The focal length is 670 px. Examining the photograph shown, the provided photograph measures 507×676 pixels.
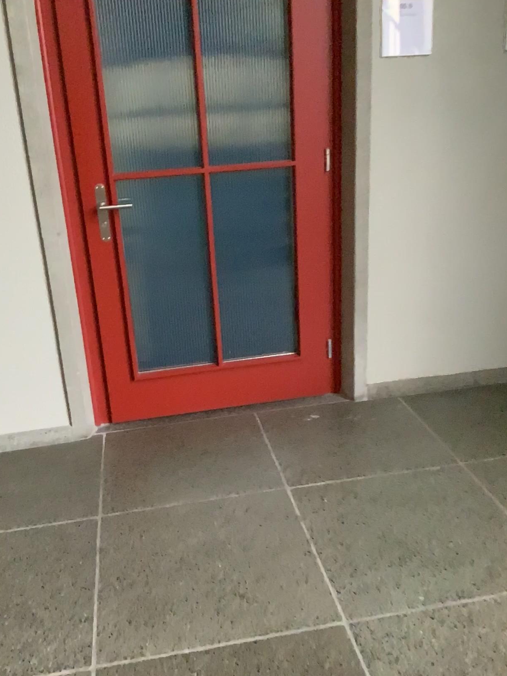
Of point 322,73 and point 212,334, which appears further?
point 212,334

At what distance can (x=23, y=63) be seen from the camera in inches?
96.6

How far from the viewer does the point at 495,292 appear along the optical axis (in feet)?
10.3

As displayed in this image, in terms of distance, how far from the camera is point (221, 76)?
2.67m

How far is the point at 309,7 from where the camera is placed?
2612mm

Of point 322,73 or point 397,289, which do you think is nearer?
point 322,73

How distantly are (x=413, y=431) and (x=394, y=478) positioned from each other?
385 millimetres

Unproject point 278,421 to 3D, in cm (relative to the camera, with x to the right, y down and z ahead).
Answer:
(11, 37, 300)

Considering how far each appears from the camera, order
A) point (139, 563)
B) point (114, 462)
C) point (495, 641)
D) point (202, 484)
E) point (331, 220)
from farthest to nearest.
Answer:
point (331, 220) → point (114, 462) → point (202, 484) → point (139, 563) → point (495, 641)

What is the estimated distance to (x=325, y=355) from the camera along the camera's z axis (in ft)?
10.3

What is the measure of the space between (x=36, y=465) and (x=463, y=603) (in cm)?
171

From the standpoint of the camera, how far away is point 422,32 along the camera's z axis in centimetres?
269

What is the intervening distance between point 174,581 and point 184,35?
203 cm

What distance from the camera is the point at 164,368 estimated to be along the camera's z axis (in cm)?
302

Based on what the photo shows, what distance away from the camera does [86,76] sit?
2570 mm

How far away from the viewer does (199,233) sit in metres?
2.83

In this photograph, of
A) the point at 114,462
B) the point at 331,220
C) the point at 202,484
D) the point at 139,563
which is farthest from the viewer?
the point at 331,220

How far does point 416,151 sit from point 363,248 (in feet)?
1.53

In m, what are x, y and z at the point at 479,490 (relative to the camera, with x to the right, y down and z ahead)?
(0.81, 0.55, 2.43)

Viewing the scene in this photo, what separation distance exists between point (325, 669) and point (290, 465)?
99 cm

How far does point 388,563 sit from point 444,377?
4.45ft

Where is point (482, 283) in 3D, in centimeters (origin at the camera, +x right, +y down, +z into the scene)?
(106, -25, 312)

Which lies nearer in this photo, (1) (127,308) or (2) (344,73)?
(2) (344,73)
